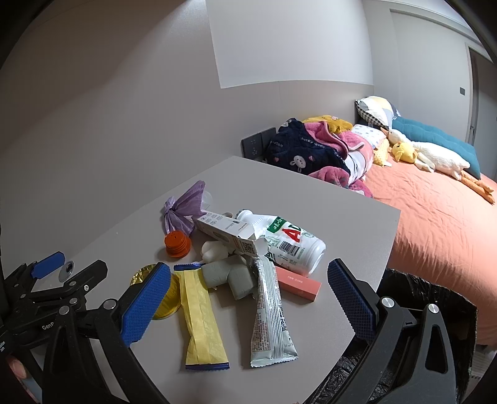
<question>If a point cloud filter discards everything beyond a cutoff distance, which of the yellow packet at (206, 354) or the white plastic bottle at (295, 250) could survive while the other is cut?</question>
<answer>the yellow packet</answer>
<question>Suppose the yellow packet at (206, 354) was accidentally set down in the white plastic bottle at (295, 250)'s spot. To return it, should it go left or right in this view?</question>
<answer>left</answer>
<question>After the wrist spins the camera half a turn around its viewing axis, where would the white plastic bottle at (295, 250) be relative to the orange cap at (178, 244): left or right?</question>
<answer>left</answer>
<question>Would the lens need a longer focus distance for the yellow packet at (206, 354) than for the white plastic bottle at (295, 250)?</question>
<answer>no</answer>
